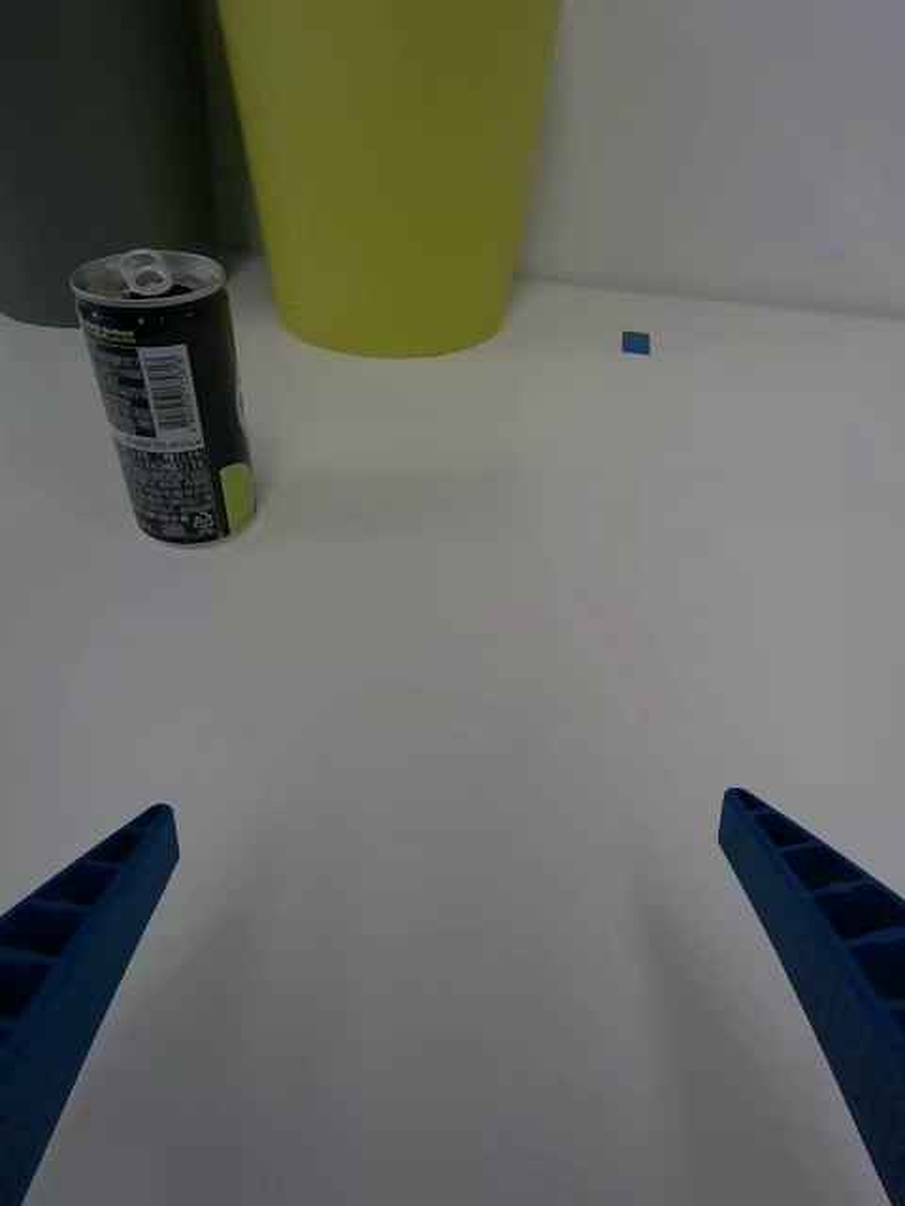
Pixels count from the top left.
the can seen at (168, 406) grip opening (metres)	0.050
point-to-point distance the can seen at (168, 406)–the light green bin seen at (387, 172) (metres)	0.211
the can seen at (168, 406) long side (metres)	0.112
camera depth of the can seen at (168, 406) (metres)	0.265
